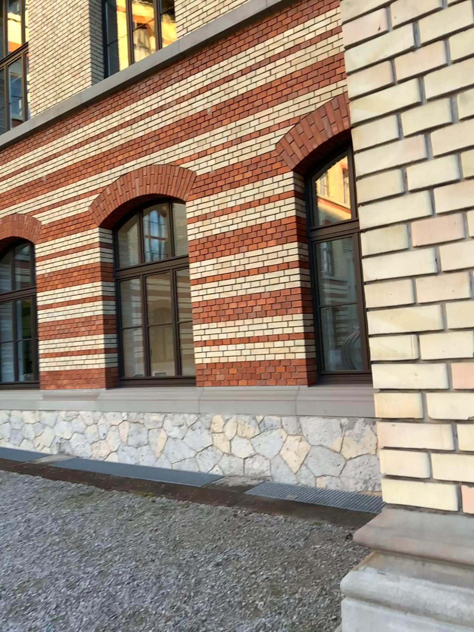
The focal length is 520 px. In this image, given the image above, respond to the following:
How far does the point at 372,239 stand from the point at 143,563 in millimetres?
3231

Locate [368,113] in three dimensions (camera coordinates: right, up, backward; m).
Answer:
(0.34, 0.51, -1.36)

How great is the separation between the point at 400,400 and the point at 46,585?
10.3 feet

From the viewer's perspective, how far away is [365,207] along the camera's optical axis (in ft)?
4.48

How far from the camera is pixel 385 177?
1327mm

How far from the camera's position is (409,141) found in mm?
1286

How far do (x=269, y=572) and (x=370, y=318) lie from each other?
2.70m

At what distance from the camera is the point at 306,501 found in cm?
444

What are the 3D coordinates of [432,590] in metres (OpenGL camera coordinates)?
(0.43, -0.62, -1.16)

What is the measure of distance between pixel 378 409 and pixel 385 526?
0.91 feet

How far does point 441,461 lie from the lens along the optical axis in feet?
4.03

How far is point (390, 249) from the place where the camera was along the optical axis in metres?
1.32

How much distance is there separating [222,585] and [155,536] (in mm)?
1053

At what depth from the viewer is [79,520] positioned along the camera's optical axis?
4.64m

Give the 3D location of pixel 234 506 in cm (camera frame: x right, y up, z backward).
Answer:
(-1, -178, -473)

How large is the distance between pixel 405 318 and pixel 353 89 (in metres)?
0.63

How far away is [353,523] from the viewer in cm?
414

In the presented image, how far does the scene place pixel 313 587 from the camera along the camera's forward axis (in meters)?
3.19
